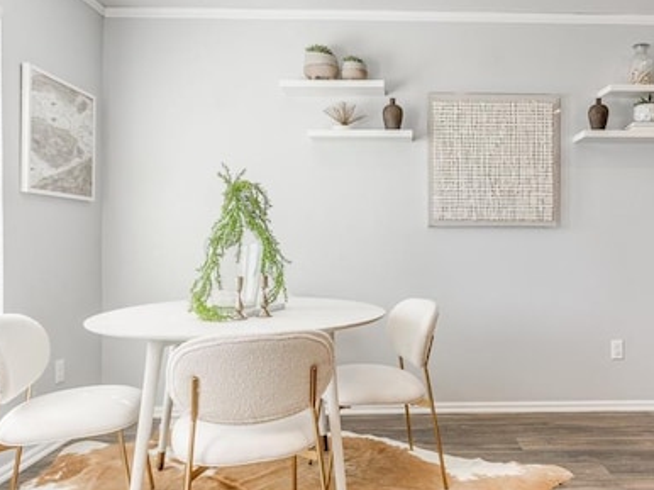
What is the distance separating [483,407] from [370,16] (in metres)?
2.47

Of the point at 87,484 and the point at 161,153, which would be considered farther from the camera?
the point at 161,153

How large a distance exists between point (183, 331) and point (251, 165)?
5.38 ft

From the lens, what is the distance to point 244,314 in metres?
2.12

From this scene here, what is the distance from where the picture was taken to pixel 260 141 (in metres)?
3.23

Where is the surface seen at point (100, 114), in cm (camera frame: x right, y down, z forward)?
(-135, -79, 326)

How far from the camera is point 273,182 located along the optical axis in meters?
3.23

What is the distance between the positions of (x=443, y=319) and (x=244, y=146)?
160cm

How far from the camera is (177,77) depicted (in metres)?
3.25

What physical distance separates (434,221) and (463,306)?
1.80ft

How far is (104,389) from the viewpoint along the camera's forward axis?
2.11 meters

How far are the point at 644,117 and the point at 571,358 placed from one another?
1.50 metres

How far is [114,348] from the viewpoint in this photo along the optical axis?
10.9 feet

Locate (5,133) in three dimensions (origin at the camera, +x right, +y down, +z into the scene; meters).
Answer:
(-1.46, -0.51, 2.50)

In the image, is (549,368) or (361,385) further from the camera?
(549,368)

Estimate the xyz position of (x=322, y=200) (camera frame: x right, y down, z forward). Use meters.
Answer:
(-0.02, -0.27, 3.22)

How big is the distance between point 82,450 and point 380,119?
240 centimetres

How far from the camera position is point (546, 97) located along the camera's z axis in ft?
10.3

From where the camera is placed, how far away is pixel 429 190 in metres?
3.18

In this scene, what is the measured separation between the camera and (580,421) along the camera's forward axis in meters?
3.03
